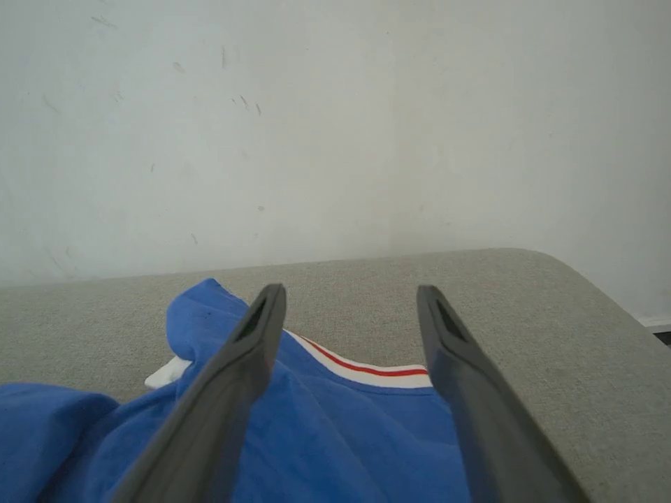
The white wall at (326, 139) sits 509 millimeters from the camera.
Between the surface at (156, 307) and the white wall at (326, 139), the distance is 315 millimeters.
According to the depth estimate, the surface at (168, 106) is 491 millimeters from the camera.
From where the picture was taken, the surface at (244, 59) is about 460 millimeters away.
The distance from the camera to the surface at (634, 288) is 632 millimeters.
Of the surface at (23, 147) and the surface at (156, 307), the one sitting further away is the surface at (23, 147).
